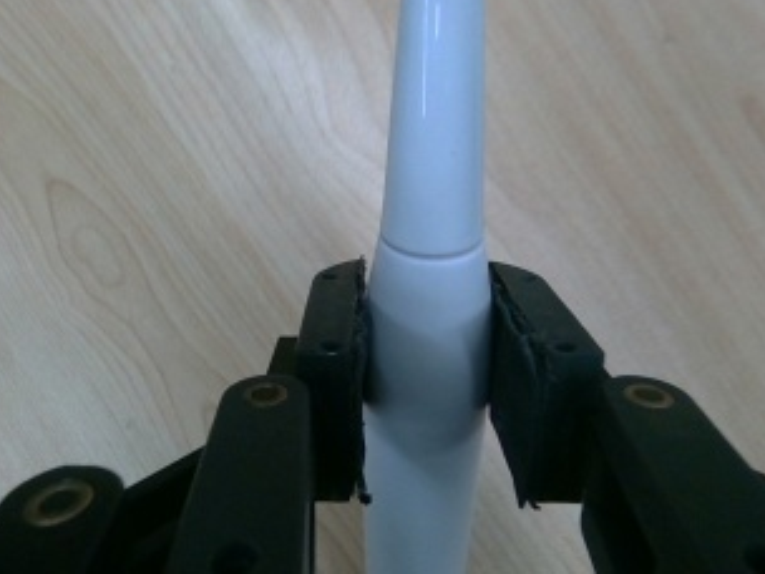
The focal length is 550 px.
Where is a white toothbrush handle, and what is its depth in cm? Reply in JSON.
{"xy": [424, 336], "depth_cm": 8.5}
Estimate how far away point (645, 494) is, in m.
0.057
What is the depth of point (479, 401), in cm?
9.4
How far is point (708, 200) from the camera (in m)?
0.197
